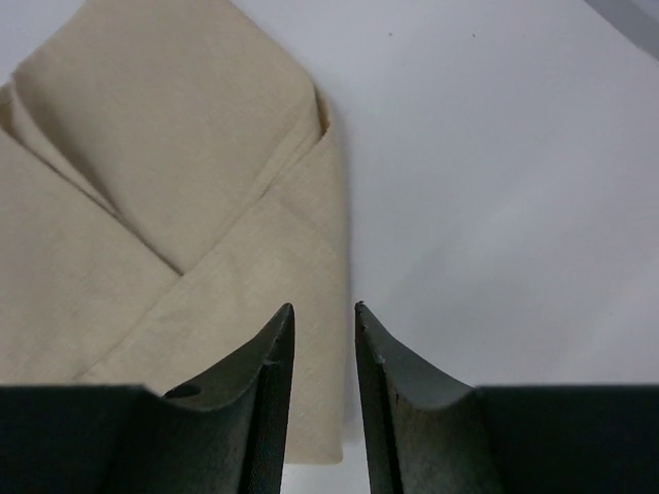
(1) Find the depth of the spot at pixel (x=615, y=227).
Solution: roughly 0.263 m
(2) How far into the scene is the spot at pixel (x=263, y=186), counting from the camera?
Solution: roughly 0.266 m
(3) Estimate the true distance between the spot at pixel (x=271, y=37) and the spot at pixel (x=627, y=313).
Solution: roughly 0.299 m
